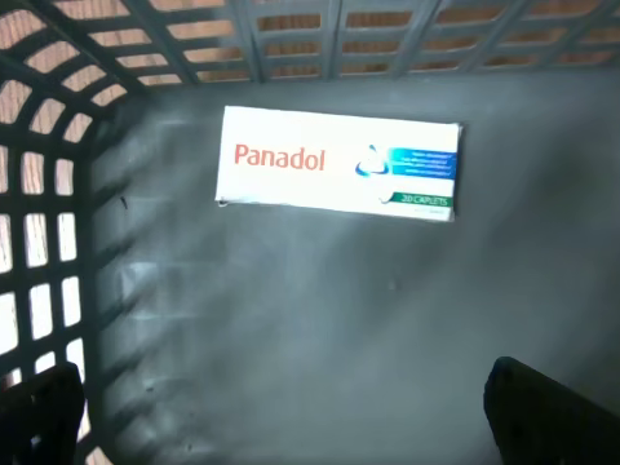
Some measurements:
Question: How far is point (25, 242) away from point (413, 262), in centimeters? Round it. Digits only.
Answer: 20

Question: From this vantage point, how far off is point (417, 167), in centimeters? Round it. Digits only.
Answer: 22

Question: does point (25, 242) sit further than 10 centimetres away from the lens
Answer: Yes

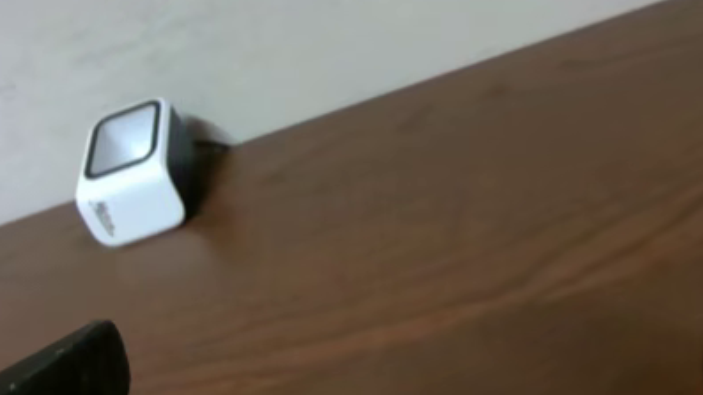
Question: How far is point (556, 280) away from point (399, 309), in centimeters? Round it. Digits only.
Answer: 9

Question: From this vantage point, how far off is point (471, 15), in centimeters? Round it. Digits only.
Answer: 54

Question: does point (92, 154) sit further than 100 centimetres away from the lens
Answer: No

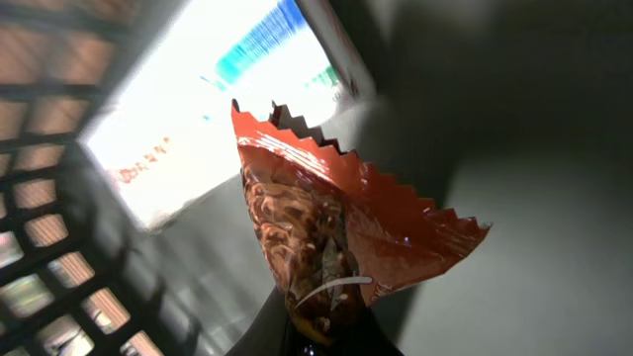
Question: How far is point (523, 20) away from point (553, 278), in centimeters? Round it. Digits only.
Answer: 8

Question: From this vantage point, how far off is point (525, 18), in centimeters? Round it. Digits only.
Answer: 9

Question: does point (213, 14) sit further than 18 centimetres away from the lens
Answer: No

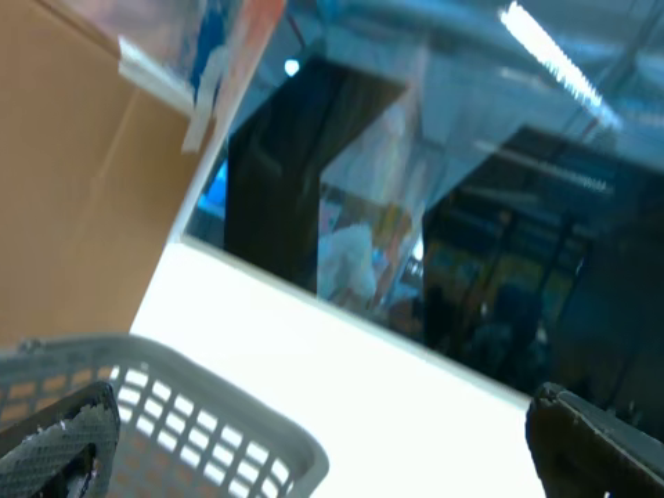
Question: How far is point (26, 87) away from point (520, 46), in centimeters? Round it. Digits only.
Answer: 75

Question: From this vantage point, how far off is point (520, 46), in centimeters? Round it. Digits only.
Answer: 78

Question: does point (26, 87) sit further than 100 centimetres away from the lens
Answer: No

